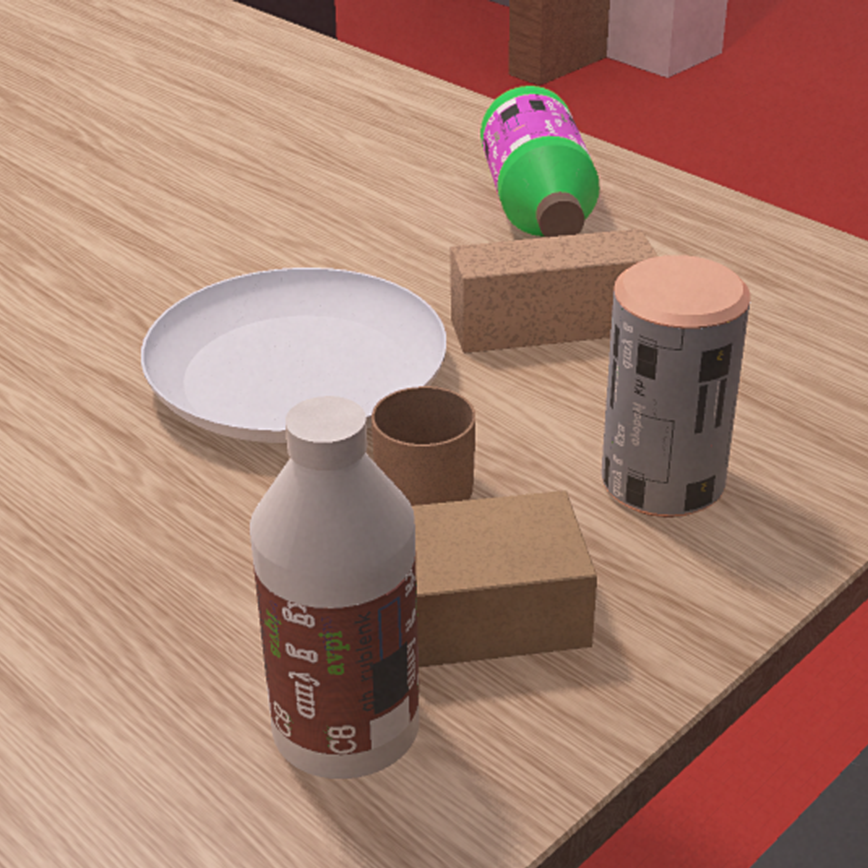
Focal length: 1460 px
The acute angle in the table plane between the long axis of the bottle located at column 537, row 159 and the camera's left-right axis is 84 deg.
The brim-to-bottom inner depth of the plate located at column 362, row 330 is 2 cm.
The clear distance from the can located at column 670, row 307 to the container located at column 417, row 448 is 7 cm.
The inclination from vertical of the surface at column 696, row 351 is 0 deg.
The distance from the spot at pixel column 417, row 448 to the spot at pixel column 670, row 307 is 14 cm.
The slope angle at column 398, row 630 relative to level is 90 deg.
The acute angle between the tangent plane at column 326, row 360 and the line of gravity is 90 deg.
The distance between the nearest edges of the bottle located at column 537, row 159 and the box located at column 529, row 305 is 5 cm.
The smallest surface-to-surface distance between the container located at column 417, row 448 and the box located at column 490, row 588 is 4 cm.
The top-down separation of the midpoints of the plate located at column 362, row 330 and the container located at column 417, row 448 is 13 cm.
